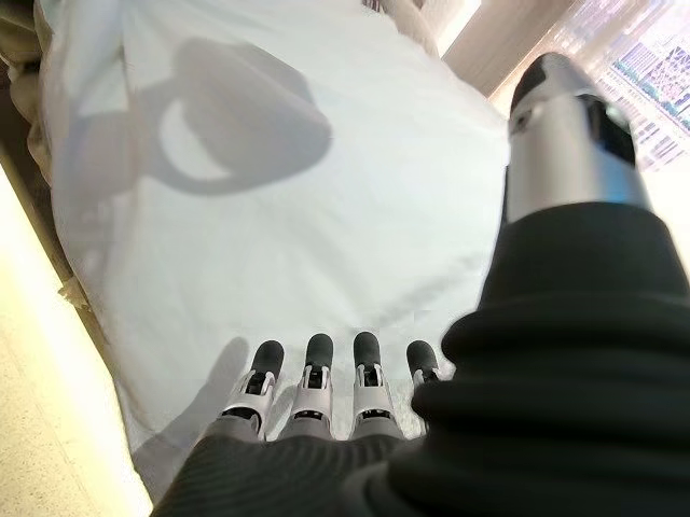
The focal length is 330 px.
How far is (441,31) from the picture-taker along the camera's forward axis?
2.441 metres

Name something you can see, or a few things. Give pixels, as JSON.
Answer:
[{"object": "sheet", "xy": [323, 215]}]
